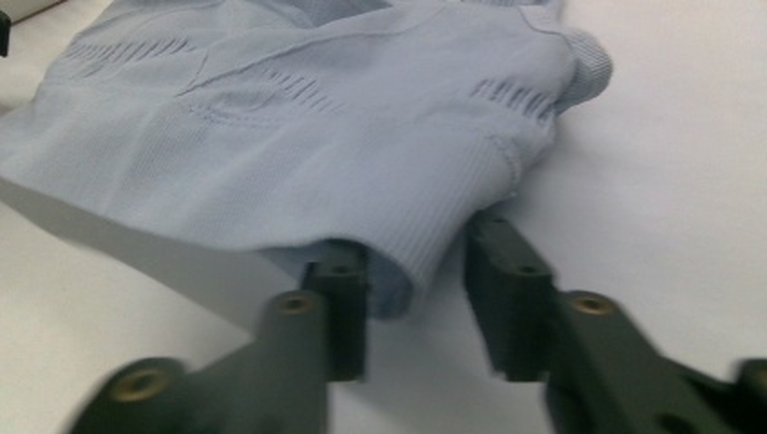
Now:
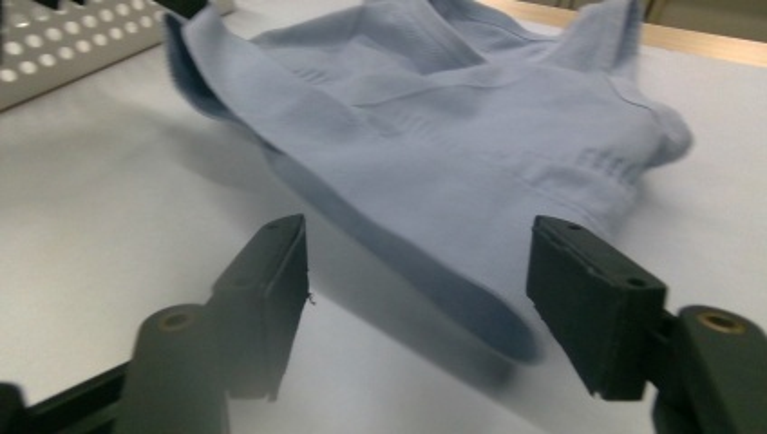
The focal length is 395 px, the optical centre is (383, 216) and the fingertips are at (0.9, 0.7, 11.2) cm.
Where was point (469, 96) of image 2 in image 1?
[363, 46]
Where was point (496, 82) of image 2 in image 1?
[397, 27]
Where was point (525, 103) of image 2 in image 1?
[428, 48]
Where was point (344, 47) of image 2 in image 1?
[222, 2]
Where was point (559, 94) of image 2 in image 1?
[465, 32]
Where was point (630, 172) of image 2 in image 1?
[538, 103]
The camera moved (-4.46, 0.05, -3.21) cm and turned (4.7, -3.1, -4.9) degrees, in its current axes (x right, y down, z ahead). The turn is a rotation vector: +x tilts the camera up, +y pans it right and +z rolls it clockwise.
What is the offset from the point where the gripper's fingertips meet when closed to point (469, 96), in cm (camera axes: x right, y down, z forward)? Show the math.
In image 1: (363, 46)
Lens distortion: small
With the camera's turn undone = (363, 46) rotated by (-4.7, 3.1, 4.9) degrees = (397, 83)
Parallax in x = 397 - 469 = -72 px
Pixels from centre = 397 - 383 = 14 px
Depth = (focal length * move right - pixels from centre * move ahead) / parallax = (395 * (-4.46) - 14 * (-3.21)) / (-72) = (-1761.7 - (-44.94)) / (-72) = -1716.76 / (-72) = 23.8 cm
Right of the camera = (x - centre x) * depth / focal length = (469 - 383) * 23.8 / 395 = 5.2 cm
Down from the camera = (y - centre y) * depth / focal length = (96 - 216) * 23.8 / 395 = -7.2 cm
Offset = (right, down, depth) - fingertips = (5.2, -7.2, 23.8) - (0.9, 0.7, 11.2) = (4.3, -7.9, 12.6) cm
Is that point where the fingertips would close? no
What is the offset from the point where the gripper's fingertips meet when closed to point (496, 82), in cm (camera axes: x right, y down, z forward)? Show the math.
In image 1: (397, 27)
Lens distortion: small
With the camera's turn undone = (397, 27) rotated by (-4.7, 3.1, 4.9) degrees = (432, 67)
Parallax in x = 432 - 496 = -64 px
Pixels from centre = 432 - 383 = 49 px
Depth = (focal length * move right - pixels from centre * move ahead) / parallax = (395 * (-4.46) - 49 * (-3.21)) / (-64) = (-1761.7 - (-157.29)) / (-64) = -1604.41 / (-64) = 25.1 cm
Right of the camera = (x - centre x) * depth / focal length = (496 - 383) * 25.1 / 395 = 7.2 cm
Down from the camera = (y - centre y) * depth / focal length = (82 - 216) * 25.1 / 395 = -8.5 cm
Offset = (right, down, depth) - fingertips = (7.2, -8.5, 25.1) - (0.9, 0.7, 11.2) = (6.3, -9.2, 13.9) cm
Is that point where the fingertips would close? no
